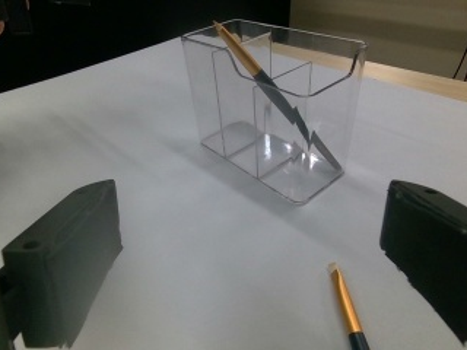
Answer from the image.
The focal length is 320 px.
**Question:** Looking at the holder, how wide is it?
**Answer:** Approximately 0.131 m.

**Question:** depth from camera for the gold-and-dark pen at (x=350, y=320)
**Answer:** Approximately 0.155 m.

